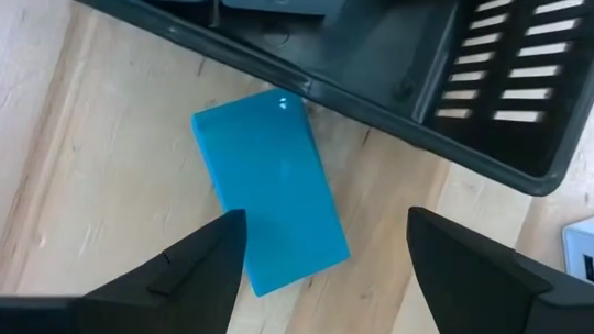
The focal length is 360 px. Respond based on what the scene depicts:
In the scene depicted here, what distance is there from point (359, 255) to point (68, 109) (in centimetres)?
11.2

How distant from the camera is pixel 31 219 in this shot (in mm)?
112

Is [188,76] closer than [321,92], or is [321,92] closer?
[321,92]

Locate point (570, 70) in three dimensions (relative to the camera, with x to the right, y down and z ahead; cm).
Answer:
(7.1, -2.5, 9.1)

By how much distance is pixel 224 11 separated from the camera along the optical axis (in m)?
0.113

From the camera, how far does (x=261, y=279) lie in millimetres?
117

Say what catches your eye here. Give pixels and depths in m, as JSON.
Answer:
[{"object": "teal block", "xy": [271, 200], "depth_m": 0.114}]

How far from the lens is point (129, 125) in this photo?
0.115 meters

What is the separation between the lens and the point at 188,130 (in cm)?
11.9

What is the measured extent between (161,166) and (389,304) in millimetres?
102

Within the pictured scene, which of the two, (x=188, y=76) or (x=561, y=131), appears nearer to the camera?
(x=561, y=131)

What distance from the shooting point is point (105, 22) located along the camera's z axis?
109 mm

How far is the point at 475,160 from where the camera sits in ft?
0.267

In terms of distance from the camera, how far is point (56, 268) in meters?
0.115

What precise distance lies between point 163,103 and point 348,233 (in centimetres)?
8.1

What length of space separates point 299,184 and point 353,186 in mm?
27

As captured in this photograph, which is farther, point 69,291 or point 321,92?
point 69,291

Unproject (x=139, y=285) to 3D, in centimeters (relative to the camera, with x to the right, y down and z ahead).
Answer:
(-2.7, 2.0, 6.2)
